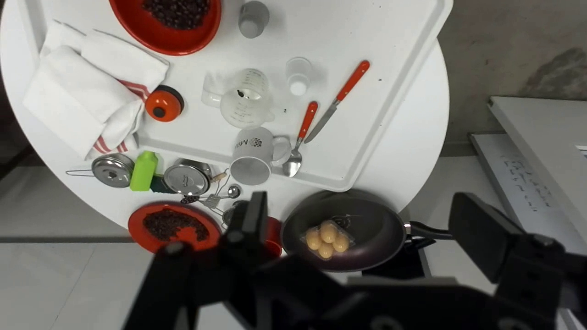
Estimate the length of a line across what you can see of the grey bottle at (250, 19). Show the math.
True span: about 4.9 cm
Edge pixels: (238, 17), (268, 22)
Apparent span = sqrt((268 - 238)^2 + (22 - 17)^2) = 30 px
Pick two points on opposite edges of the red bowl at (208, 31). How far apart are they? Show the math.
True span: about 15.0 cm
Edge pixels: (123, 27), (218, 27)
Apparent span = 218 - 123 = 95 px
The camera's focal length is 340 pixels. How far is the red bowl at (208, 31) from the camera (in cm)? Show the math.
Distance = focal length * true span / apparent span = 340 * 15.0 / 95 = 53.7 cm
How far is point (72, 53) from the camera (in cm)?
58.6
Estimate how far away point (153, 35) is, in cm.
53.5
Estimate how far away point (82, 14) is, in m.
0.56
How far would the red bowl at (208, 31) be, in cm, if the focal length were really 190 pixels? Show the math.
Distance = focal length * true span / apparent span = 190 * 15.0 / 95 = 30.0 cm
